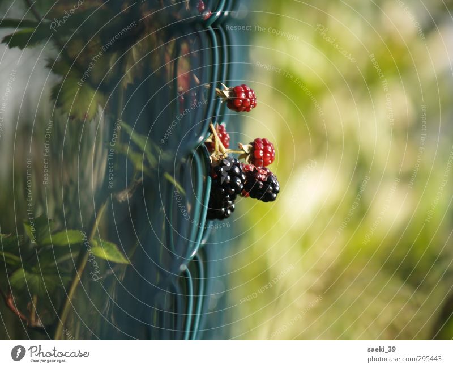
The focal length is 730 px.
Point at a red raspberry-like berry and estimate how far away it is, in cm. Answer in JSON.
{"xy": [242, 98], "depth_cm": 33.0}
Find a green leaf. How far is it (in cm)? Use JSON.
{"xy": [37, 280], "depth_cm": 33.2}
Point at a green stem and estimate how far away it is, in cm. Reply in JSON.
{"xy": [77, 275], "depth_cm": 33.5}
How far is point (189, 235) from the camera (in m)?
0.341
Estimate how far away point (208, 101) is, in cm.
33.4
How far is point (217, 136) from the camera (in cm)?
32.9
